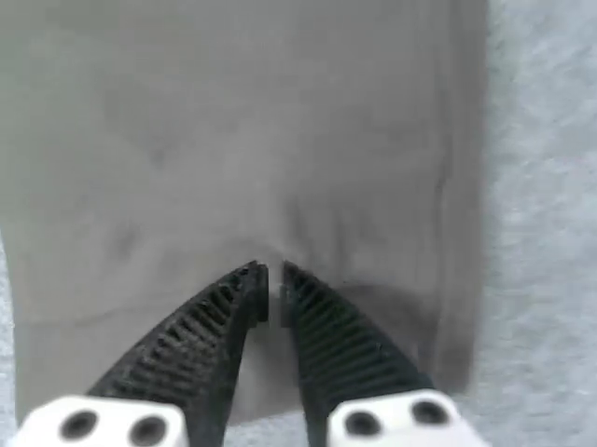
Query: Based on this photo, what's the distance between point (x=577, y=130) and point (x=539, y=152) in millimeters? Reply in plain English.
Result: Straight line: 17 mm.
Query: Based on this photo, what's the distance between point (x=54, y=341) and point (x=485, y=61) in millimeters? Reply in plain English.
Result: Straight line: 211 mm.
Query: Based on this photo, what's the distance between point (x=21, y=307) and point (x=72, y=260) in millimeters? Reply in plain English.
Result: Straight line: 33 mm.
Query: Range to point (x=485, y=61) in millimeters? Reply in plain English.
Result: It's 165 mm away.
